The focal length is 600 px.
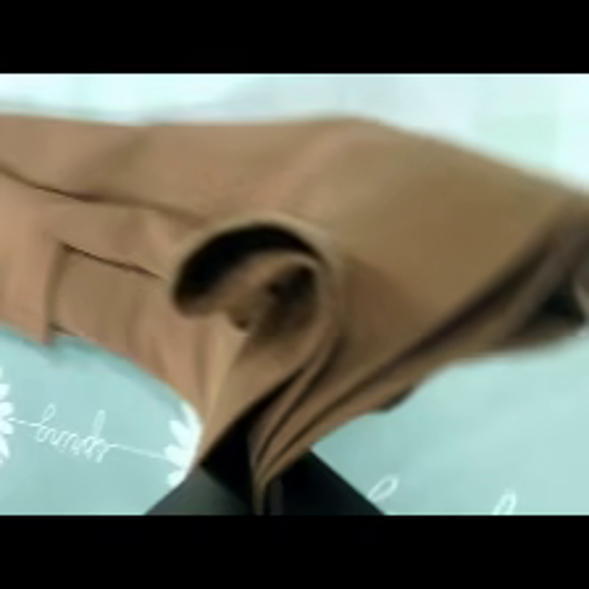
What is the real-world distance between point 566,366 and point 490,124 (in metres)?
0.129

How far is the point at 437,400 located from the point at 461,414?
1.4cm

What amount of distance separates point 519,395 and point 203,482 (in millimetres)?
224

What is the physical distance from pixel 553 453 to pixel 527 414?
0.073 feet

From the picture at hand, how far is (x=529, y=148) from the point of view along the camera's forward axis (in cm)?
30.2

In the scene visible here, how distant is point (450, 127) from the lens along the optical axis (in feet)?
1.058

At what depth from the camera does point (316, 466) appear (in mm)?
158

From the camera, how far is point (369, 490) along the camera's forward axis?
36.0 cm

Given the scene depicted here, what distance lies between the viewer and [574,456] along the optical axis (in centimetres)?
30.0

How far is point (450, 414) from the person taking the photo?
1.094 ft

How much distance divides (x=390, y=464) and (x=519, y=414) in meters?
0.079

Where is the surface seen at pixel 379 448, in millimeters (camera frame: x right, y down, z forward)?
(73, 72, 356)

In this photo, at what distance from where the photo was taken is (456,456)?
33.3 centimetres

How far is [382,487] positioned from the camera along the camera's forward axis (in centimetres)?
35.6

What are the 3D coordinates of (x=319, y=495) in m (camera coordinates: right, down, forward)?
(0.015, 0.039, 0.140)

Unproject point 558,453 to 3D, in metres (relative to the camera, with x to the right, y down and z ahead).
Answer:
(0.152, 0.063, 0.304)

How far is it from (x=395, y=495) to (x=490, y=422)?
2.81 inches

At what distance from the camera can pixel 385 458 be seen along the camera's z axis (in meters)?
0.355
